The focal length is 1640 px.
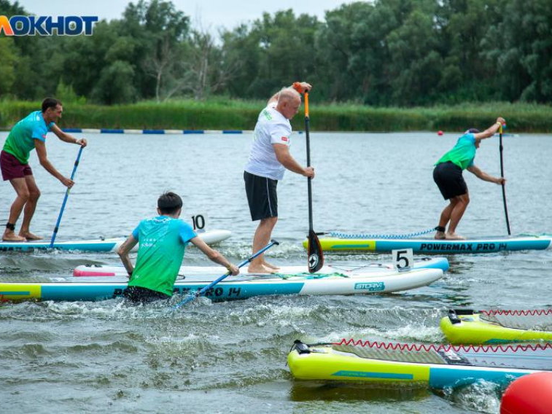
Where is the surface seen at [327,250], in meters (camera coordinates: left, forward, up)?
(-0.78, 24.72, -0.65)

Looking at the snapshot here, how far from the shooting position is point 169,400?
1165 cm

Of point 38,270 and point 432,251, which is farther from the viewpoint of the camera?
point 432,251

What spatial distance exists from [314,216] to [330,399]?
24.6 meters

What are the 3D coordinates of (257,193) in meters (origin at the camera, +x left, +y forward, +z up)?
(0.21, 18.05, 0.15)

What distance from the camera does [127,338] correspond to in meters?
14.4

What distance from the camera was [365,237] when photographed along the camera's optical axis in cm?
2482

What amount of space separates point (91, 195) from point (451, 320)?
2821cm

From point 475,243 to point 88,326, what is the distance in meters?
10.9

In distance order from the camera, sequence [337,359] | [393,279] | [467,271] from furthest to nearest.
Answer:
1. [467,271]
2. [393,279]
3. [337,359]

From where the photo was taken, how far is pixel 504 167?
62.4 metres

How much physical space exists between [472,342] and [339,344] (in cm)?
187

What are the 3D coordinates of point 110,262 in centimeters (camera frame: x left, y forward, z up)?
(225, 2229, -76)

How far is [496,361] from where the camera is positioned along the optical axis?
12.0 metres

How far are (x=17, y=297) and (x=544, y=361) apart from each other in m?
6.56

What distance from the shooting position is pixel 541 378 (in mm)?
8761

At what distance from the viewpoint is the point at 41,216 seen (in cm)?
3296

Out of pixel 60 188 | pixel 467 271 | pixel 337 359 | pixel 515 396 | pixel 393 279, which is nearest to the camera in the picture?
pixel 515 396

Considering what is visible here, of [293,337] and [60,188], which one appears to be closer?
[293,337]

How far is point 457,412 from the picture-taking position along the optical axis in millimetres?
11471

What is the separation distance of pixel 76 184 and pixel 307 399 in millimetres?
36606

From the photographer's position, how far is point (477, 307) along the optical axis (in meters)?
17.9

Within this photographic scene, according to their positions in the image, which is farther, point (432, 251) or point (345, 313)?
point (432, 251)
